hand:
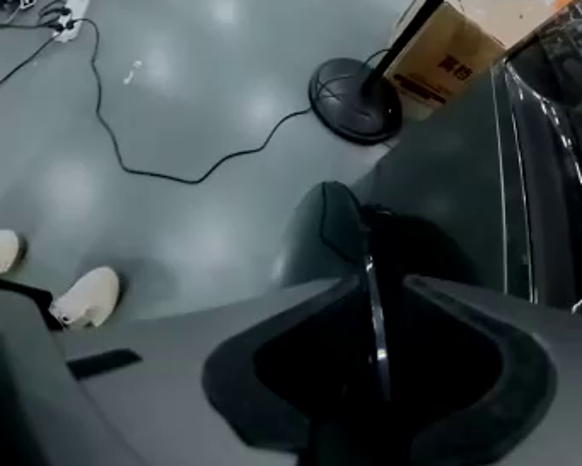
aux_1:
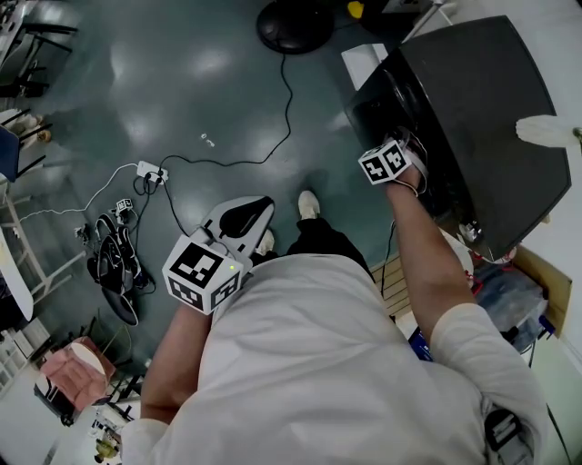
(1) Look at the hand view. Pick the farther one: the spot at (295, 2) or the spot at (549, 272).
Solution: spot at (295, 2)
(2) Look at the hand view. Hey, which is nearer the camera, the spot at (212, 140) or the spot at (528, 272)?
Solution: spot at (528, 272)
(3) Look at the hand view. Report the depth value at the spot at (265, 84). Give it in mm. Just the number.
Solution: 852
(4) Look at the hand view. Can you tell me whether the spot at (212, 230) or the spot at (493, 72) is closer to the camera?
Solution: spot at (493, 72)
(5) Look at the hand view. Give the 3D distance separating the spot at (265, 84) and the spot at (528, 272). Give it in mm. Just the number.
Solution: 968
